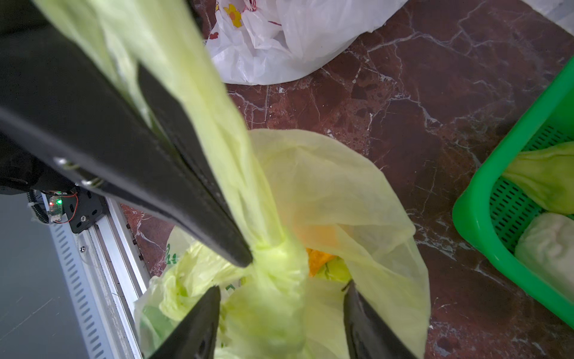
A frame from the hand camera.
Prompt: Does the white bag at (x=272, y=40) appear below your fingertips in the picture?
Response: No.

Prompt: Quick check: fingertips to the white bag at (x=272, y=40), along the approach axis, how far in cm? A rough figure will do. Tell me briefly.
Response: The white bag at (x=272, y=40) is 31 cm ahead.

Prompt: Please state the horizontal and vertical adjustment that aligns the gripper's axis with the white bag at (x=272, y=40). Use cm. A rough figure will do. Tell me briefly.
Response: Shift it 2 cm left and 13 cm up.

